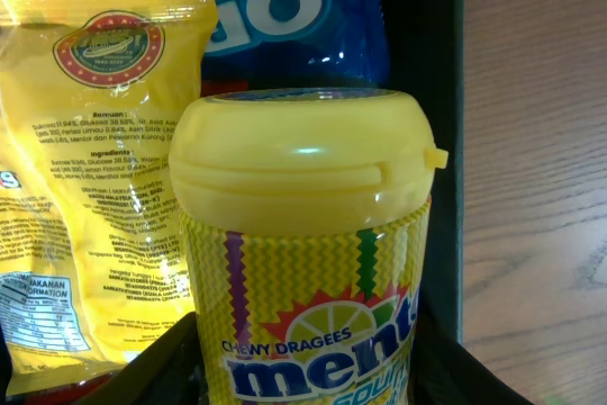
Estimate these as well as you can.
Distance the end effector must still advance to come level with the blue Oreo pack near column 287, row 43?

Projected onto the approach axis, the distance from the fingertips to the blue Oreo pack near column 287, row 43 comes to 0.083 m.

In the wrist view, how should the gripper be shifted to sit in line with the blue Oreo pack near column 287, row 43?

Lining up the fingers on the blue Oreo pack near column 287, row 43 means moving them 0.006 m left and 0.066 m up.

